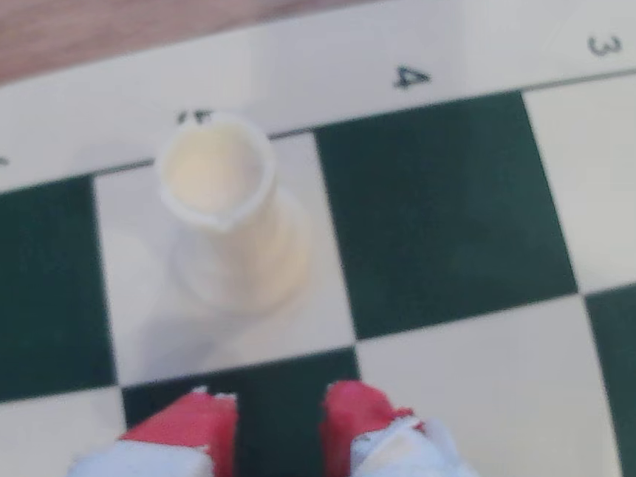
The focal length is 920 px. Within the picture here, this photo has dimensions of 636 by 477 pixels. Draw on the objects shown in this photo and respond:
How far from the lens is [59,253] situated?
0.483 ft

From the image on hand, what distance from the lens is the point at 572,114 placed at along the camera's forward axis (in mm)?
151

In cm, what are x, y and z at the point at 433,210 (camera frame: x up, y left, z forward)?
(0.5, -1.9, 14.7)

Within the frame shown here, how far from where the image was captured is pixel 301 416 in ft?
0.449

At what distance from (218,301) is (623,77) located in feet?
0.268

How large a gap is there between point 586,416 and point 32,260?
9.4 cm

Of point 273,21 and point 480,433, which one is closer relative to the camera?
point 480,433

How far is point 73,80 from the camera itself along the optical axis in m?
0.159

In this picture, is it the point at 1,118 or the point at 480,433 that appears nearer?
the point at 480,433

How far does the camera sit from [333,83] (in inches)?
6.13

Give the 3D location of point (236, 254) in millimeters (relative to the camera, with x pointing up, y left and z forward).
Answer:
(-2, 11, 123)

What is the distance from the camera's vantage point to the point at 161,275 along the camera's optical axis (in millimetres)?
145

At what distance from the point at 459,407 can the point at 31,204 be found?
0.258ft

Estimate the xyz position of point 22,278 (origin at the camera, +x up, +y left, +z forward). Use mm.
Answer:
(-7, 49, 146)

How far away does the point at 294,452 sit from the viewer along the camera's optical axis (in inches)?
5.31

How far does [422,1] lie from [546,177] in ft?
0.131

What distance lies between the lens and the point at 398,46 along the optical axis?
158 millimetres

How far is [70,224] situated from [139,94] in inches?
1.03

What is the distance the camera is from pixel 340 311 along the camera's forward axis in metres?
0.142

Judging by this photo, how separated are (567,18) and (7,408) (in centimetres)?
11.9
